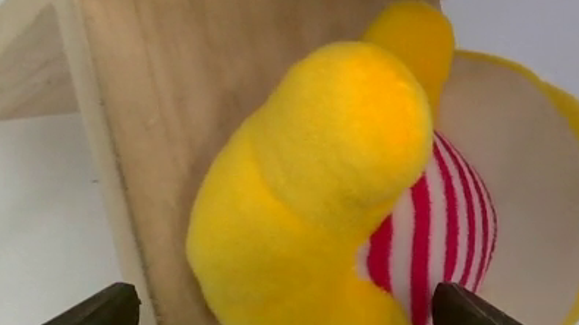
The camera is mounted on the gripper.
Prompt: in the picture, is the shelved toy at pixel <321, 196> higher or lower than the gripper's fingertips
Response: higher

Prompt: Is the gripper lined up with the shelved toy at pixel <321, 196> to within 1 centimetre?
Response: no

